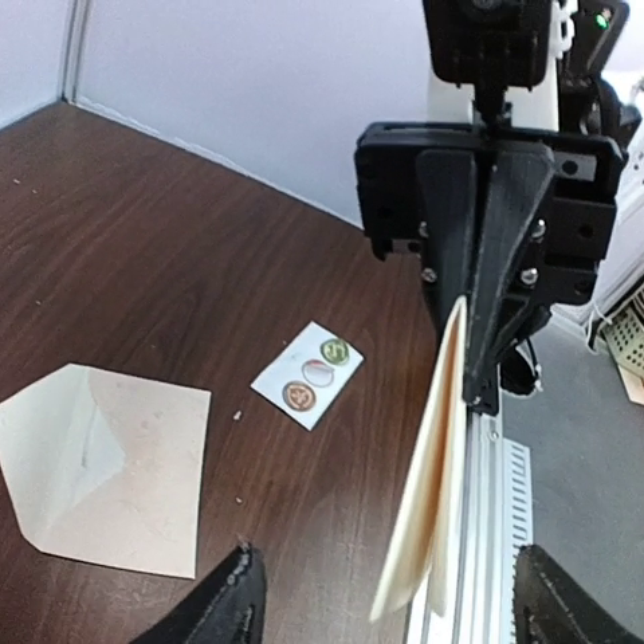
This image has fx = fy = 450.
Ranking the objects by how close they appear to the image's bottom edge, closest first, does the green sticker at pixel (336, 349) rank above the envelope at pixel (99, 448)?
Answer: no
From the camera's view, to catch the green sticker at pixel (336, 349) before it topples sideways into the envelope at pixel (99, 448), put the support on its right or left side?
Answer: left
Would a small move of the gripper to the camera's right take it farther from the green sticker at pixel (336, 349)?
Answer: yes
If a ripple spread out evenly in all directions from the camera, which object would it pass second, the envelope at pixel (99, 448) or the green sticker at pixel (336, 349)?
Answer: the green sticker
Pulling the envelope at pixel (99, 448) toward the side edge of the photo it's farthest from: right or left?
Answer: right
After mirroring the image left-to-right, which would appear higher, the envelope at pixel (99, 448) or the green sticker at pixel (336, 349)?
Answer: the green sticker
